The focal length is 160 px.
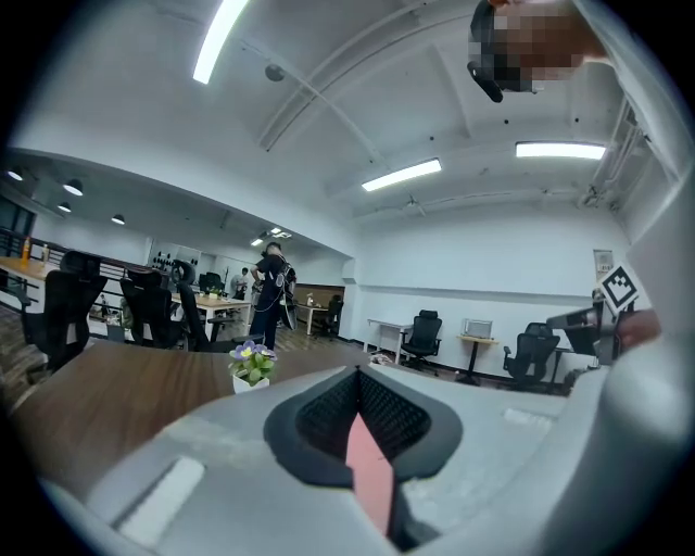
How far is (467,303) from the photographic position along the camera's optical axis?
8.063 ft

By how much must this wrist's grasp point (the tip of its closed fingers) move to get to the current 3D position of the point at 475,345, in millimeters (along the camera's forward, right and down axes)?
(1929, 1843, 889)

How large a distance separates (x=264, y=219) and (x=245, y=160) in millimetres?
1042

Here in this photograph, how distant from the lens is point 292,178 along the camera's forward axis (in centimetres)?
261.0

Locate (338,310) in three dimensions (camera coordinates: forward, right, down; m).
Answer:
(3.816, -0.320, 0.633)

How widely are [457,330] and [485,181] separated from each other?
101.13 inches

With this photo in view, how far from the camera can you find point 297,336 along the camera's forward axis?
3.627 metres

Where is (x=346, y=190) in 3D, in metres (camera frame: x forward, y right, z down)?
(2.896, -0.094, -1.782)

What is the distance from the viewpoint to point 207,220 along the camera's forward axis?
394.5cm

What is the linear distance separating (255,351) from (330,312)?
3470mm

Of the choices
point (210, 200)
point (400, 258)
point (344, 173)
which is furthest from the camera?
point (400, 258)

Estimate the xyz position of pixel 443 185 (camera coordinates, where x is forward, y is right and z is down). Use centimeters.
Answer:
(239.8, 160.2, -172.0)

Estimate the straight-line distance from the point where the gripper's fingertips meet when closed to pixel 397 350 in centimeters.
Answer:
276.3

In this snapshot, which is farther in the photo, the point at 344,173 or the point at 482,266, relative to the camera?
the point at 344,173

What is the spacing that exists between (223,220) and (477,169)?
6546 millimetres

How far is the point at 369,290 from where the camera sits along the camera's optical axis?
12.551 feet

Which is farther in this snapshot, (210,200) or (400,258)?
(400,258)

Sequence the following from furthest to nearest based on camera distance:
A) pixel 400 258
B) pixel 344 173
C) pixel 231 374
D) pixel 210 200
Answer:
pixel 400 258 > pixel 344 173 > pixel 210 200 > pixel 231 374

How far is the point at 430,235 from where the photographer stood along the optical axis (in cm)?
295.2

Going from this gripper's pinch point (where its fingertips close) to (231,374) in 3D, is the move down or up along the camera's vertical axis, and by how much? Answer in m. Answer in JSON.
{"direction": "down", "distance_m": 0.150}

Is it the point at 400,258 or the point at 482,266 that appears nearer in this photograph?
the point at 482,266

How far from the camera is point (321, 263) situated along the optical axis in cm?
496.4

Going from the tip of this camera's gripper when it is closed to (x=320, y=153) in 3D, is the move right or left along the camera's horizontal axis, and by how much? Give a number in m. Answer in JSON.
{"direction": "left", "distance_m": 0.531}

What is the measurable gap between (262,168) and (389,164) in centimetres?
210.5

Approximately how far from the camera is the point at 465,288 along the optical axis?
244.7 cm

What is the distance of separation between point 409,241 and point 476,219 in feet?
4.371

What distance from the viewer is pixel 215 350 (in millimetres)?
987
